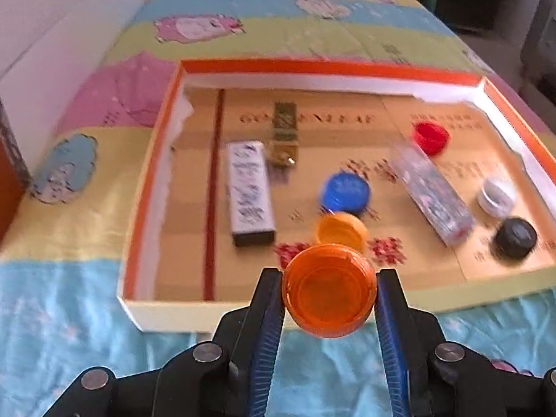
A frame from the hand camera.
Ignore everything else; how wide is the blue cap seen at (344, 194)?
2.9 centimeters
